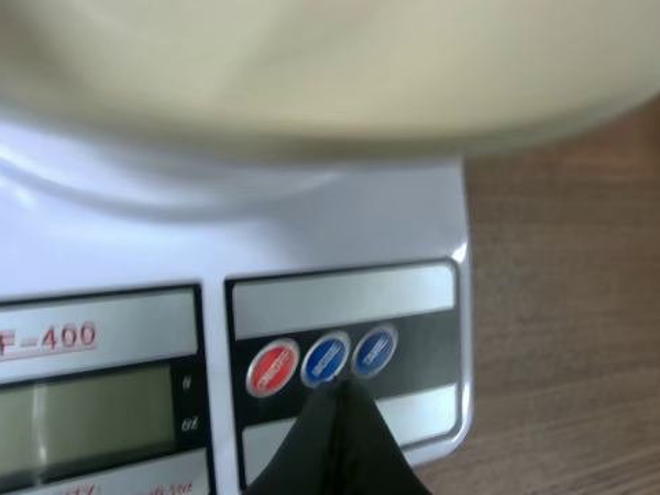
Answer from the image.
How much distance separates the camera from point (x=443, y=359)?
5.2 inches
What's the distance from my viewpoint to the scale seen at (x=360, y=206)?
4.8 inches
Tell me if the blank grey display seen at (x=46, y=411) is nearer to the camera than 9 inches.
yes
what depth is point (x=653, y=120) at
7.9 inches
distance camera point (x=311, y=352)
4.6 inches
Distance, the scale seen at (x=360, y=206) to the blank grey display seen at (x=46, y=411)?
3.4 inches
